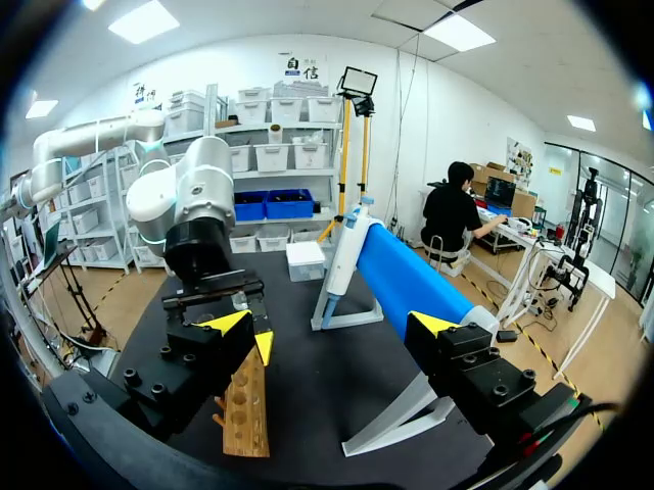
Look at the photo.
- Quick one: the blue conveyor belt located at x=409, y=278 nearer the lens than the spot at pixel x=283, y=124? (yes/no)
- Yes.
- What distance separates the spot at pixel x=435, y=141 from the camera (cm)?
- About 242.5 cm from the camera.
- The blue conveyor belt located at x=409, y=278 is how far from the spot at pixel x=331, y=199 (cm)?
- About 223.2 cm, straight-line.
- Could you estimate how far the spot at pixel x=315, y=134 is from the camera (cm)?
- Approximately 152.6 cm.
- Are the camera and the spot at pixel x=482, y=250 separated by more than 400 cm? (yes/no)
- No.
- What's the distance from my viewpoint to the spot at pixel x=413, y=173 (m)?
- 2.531 m.
